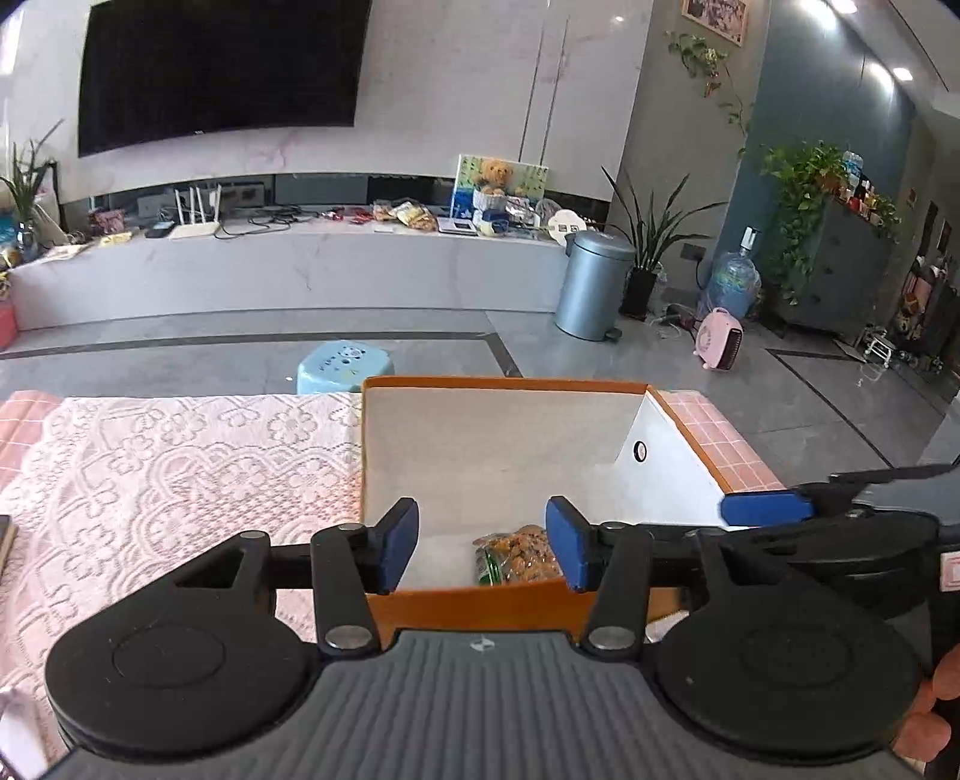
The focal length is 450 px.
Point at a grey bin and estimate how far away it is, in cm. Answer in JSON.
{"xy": [601, 258], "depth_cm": 154.9}
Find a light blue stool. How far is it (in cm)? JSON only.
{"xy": [338, 366], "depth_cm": 105.1}
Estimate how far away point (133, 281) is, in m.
1.286
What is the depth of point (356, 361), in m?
1.084
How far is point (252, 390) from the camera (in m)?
1.174
